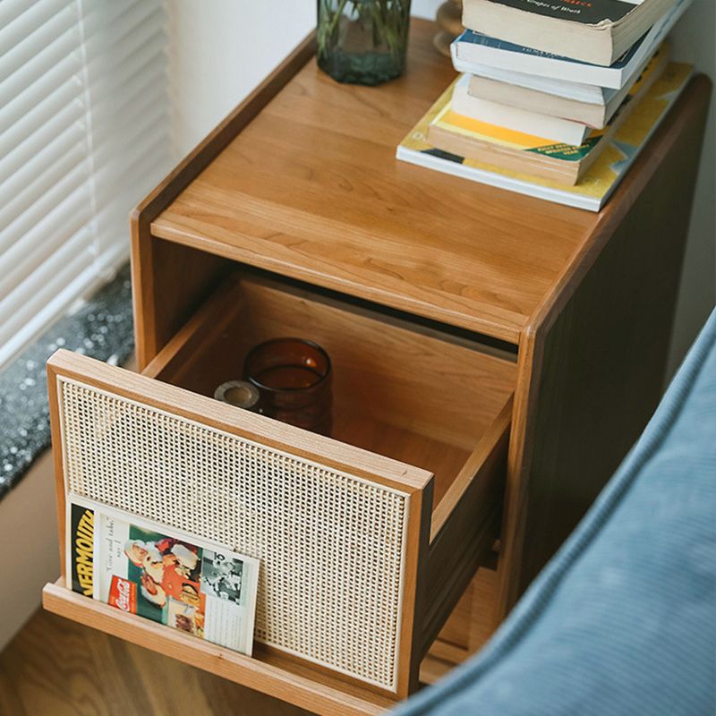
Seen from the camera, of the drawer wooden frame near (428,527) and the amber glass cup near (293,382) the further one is the amber glass cup.
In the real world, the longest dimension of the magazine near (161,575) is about 0.6 ft.
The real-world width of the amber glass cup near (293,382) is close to 0.3 ft.
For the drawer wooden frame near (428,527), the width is 1.1 ft.
